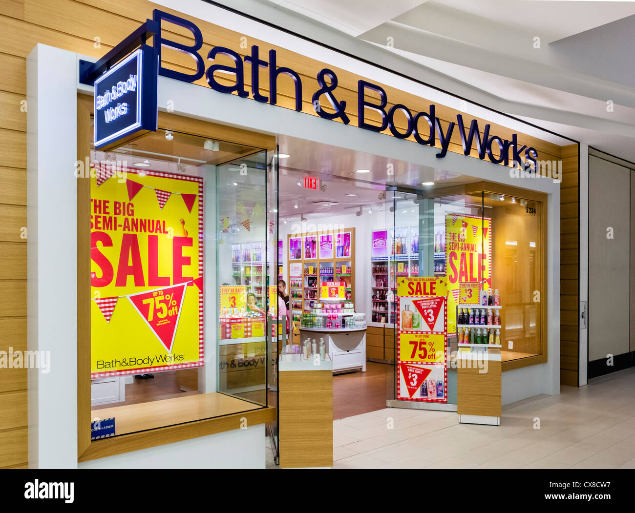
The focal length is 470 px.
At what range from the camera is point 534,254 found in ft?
24.1

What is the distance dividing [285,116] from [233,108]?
554mm

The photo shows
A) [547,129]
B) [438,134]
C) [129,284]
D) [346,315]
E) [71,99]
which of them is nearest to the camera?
[71,99]

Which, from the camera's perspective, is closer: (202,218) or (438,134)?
(202,218)

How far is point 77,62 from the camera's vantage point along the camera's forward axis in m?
3.04

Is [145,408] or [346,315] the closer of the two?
[145,408]

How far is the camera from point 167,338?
4047 mm

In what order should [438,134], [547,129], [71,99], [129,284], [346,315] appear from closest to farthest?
[71,99], [129,284], [438,134], [547,129], [346,315]

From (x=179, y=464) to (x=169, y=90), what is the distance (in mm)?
2765

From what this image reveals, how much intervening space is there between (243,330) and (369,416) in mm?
2541

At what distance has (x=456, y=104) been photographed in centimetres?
616

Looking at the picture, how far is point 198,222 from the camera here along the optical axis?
14.1 ft

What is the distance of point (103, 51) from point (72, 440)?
8.69 feet

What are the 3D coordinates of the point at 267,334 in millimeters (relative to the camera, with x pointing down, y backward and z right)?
(704, -4242, -451)

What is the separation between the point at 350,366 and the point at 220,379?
15.9ft

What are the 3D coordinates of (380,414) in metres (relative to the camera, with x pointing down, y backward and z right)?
(2.05, -6.10, 0.81)

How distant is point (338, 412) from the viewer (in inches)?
242

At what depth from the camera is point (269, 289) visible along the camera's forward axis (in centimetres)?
429

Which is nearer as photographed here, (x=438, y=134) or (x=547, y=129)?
(x=438, y=134)

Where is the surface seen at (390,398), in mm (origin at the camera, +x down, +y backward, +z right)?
(1957, -6504, 1009)

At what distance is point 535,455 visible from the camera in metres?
4.60

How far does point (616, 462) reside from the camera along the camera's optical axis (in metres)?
4.39

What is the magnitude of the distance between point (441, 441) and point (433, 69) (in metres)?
4.29
